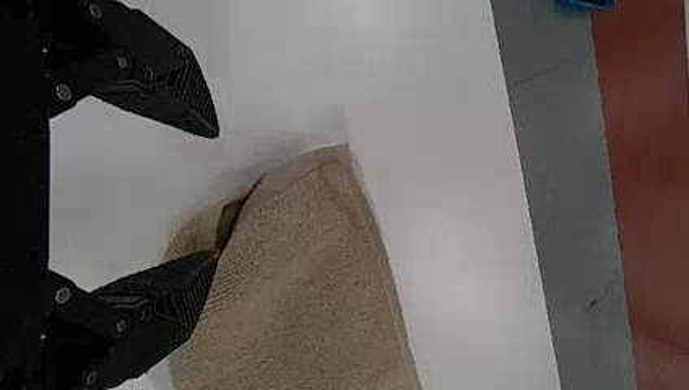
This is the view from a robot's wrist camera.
pixel x=441, y=252 z distance from camera:
0.33 m
pixel x=667, y=114 z distance from camera:
2.02 m
pixel x=561, y=338 z distance from camera:
1.82 m
pixel x=145, y=148 z distance from camera:
0.22 m
pixel x=597, y=298 z distance from camera:
1.91 m
pixel x=639, y=216 z distance from camera:
2.01 m
pixel x=260, y=85 camera distance:
0.25 m
estimated 3D distance, pixel x=260, y=85 to pixel x=561, y=338:
2.14 m
